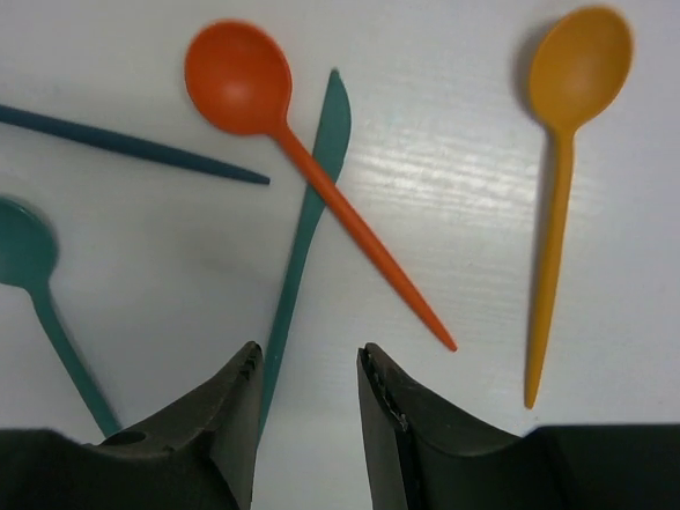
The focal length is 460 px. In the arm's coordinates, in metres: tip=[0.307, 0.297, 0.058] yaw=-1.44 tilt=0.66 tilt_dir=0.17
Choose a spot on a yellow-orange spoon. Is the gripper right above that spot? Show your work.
Yellow-orange spoon: at (582, 60)
Going straight down, the gripper lands at: (316, 304)
Offset right in the picture ~ 0.109 m
Offset up in the picture ~ 0.104 m
Picture right, in the arm's axes = (cos(yaw), sin(yaw)) = (cos(-1.44), sin(-1.44)) = (0.130, -0.991)
Picture up, in the arm's axes = (-sin(yaw), cos(yaw)) = (0.991, 0.130)
Move = offset right * picture right + offset up * picture up = 0.109 * (0.130, -0.991) + 0.104 * (0.991, 0.130) = (0.117, -0.094) m
Target = tip + move = (0.307, 0.297) + (0.117, -0.094) = (0.424, 0.203) m
Distance to move = sqrt(0.117**2 + (-0.094)**2) = 0.150 m
Lined up (within 0.02 m)? 0.150 >= 0.02, so no
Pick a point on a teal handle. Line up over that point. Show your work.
Teal handle: at (96, 404)
Going straight down, the gripper lands at: (316, 304)
Offset right in the picture ~ -0.111 m
Offset up in the picture ~ -0.051 m
Picture right, in the arm's axes = (cos(yaw), sin(yaw)) = (cos(-1.44), sin(-1.44)) = (0.130, -0.991)
Picture up, in the arm's axes = (-sin(yaw), cos(yaw)) = (0.991, 0.130)
Move = offset right * picture right + offset up * picture up = -0.111 * (0.130, -0.991) + (-0.051) * (0.991, 0.130) = (-0.065, 0.103) m
Target = tip + move = (0.307, 0.297) + (-0.065, 0.103) = (0.242, 0.400) m
Distance to move = sqrt((-0.065)**2 + 0.103**2) = 0.122 m
Already lined up (within 0.02 m)? 0.122 >= 0.02, so no
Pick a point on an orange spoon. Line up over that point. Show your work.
Orange spoon: at (237, 72)
Going straight down, the gripper lands at: (316, 304)
Offset right in the picture ~ -0.031 m
Offset up in the picture ~ 0.100 m
Picture right, in the arm's axes = (cos(yaw), sin(yaw)) = (cos(-1.44), sin(-1.44)) = (0.130, -0.991)
Picture up, in the arm's axes = (-sin(yaw), cos(yaw)) = (0.991, 0.130)
Move = offset right * picture right + offset up * picture up = -0.031 * (0.130, -0.991) + 0.100 * (0.991, 0.130) = (0.095, 0.044) m
Target = tip + move = (0.307, 0.297) + (0.095, 0.044) = (0.402, 0.341) m
Distance to move = sqrt(0.095**2 + 0.044**2) = 0.105 m
Already lined up (within 0.02 m)? 0.105 >= 0.02, so no
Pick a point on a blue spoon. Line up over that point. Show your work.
Blue spoon: at (150, 150)
Going straight down, the gripper lands at: (316, 304)
Offset right in the picture ~ -0.072 m
Offset up in the picture ~ 0.071 m
Picture right, in the arm's axes = (cos(yaw), sin(yaw)) = (cos(-1.44), sin(-1.44)) = (0.130, -0.991)
Picture up, in the arm's axes = (-sin(yaw), cos(yaw)) = (0.991, 0.130)
Move = offset right * picture right + offset up * picture up = -0.072 * (0.130, -0.991) + 0.071 * (0.991, 0.130) = (0.061, 0.081) m
Target = tip + move = (0.307, 0.297) + (0.061, 0.081) = (0.368, 0.378) m
Distance to move = sqrt(0.061**2 + 0.081**2) = 0.101 m
Already lined up (within 0.02 m)? 0.101 >= 0.02, so no
